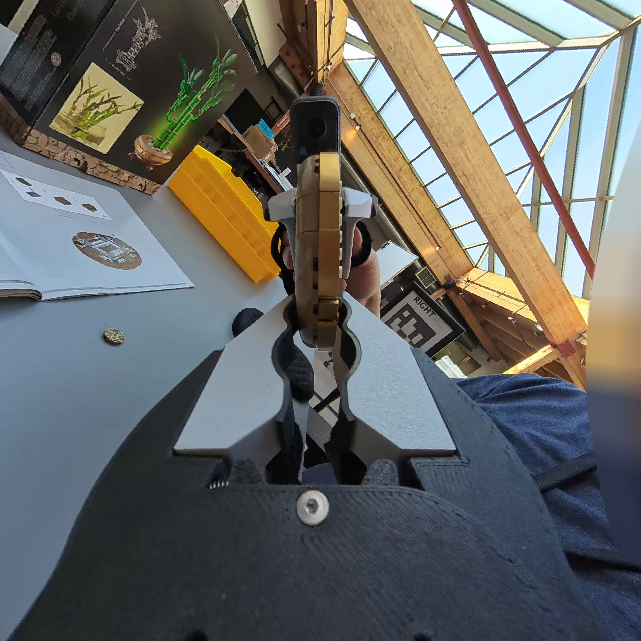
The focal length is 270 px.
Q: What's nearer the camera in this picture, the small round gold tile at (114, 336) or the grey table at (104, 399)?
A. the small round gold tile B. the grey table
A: B.
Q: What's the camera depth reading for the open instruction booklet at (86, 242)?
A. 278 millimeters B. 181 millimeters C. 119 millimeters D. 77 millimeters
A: A.
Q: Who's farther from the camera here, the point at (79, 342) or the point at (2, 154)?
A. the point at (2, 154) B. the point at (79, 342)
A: A.
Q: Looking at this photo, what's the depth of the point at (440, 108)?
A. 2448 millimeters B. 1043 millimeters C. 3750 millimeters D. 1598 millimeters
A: C.
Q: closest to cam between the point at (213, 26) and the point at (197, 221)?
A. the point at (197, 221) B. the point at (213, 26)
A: B.
